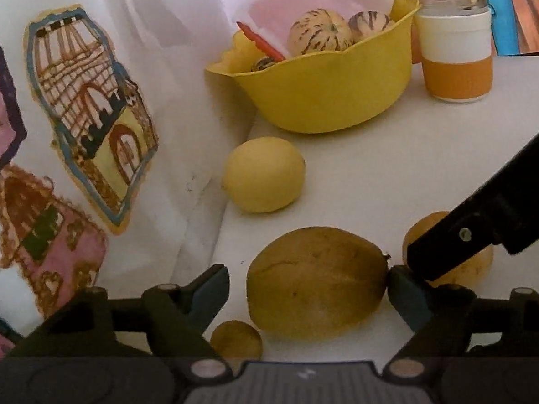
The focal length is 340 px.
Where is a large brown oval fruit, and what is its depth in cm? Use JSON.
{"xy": [318, 280], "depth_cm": 13.4}
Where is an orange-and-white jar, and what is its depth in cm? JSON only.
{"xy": [455, 27], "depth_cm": 26.3}
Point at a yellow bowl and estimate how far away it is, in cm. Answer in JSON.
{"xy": [323, 90], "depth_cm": 26.1}
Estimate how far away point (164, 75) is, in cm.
21.3
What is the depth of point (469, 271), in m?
0.135
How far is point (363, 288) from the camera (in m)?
0.137
